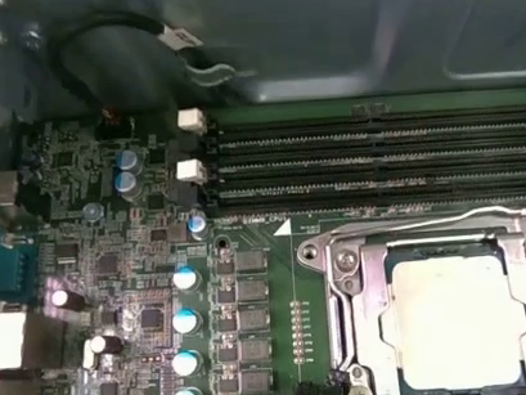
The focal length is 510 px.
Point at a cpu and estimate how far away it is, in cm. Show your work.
Location: (449, 322)
Endpoints: (452, 256), (456, 388)
Apparent size = sqrt((456 - 452)^2 + (388 - 256)^2) = 132 px
True size: about 4.4 cm
Distance from the camera = focal length * true size / apparent size = 510 * 4.4 / 132 = 17.0 cm
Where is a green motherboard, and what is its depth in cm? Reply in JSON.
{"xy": [264, 277], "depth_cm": 18.7}
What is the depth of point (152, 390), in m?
0.177
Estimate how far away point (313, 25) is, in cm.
17.0
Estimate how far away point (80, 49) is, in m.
0.165
